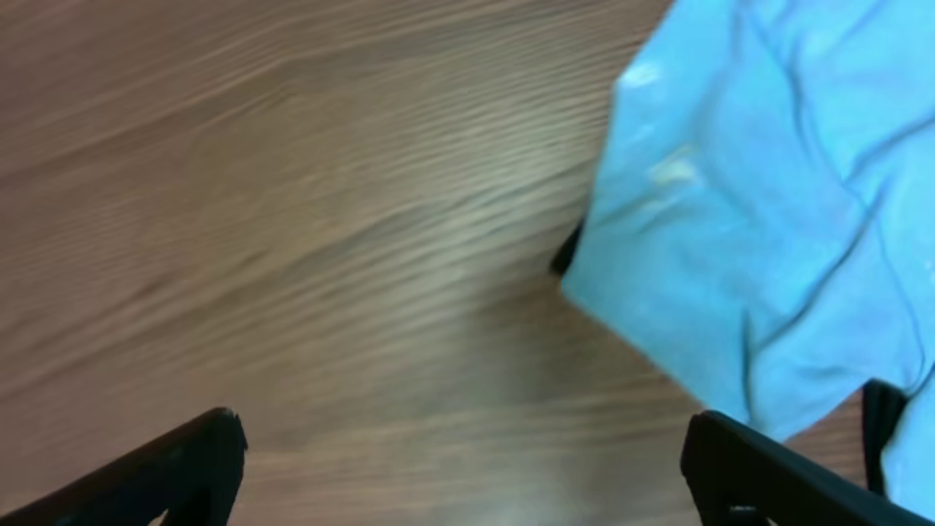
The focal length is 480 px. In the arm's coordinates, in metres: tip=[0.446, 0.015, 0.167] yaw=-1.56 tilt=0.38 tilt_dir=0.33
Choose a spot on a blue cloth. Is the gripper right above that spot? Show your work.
Blue cloth: pixel (754, 263)
Where the gripper would land: (503, 301)
Offset right in the image ≈ 0.126 m
Offset up in the image ≈ 0.024 m
Image right, in the arm's axes = (cos(yaw), sin(yaw)) = (cos(-1.56), sin(-1.56)) = (0.011, -1.000)
Image up, in the arm's axes = (-sin(yaw), cos(yaw)) = (1.000, 0.011)
Move = offset right · image right + offset up · image up = 0.126 · (0.011, -1.000) + 0.024 · (1.000, 0.011) = (0.025, -0.126) m
Goal = tip + move = (0.446, 0.015) + (0.025, -0.126) = (0.471, -0.111) m
Length of the move = √(0.025² + (-0.126)²) = 0.128 m
Lined up (within 0.02 m)? 0.128 ≥ 0.02, so no
